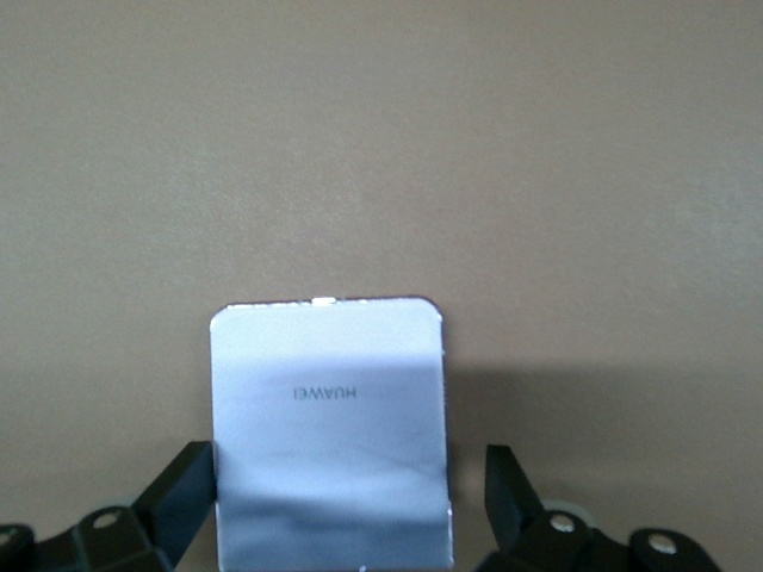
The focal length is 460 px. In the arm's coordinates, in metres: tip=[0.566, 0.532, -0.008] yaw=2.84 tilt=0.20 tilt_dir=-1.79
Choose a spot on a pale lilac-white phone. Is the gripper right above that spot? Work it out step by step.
Pale lilac-white phone: pixel (330, 429)
Going straight down, the gripper lands at: (354, 455)
Offset right in the image ≈ -0.005 m
Offset up in the image ≈ 0.013 m
Image right, in the arm's axes = (cos(yaw), sin(yaw)) = (cos(2.84), sin(2.84)) = (-0.955, 0.297)
Image up, in the arm's axes = (-sin(yaw), cos(yaw)) = (-0.297, -0.955)
Move = offset right · image right + offset up · image up = -0.005 · (-0.955, 0.297) + 0.013 · (-0.297, -0.955) = (0.001, -0.014) m
Target = tip + move = (0.566, 0.532) + (0.001, -0.014) = (0.567, 0.518) m
Distance to move = √(0.001² + (-0.014)²) = 0.014 m
Lined up (within 0.02 m)? 0.014 < 0.02, so yes
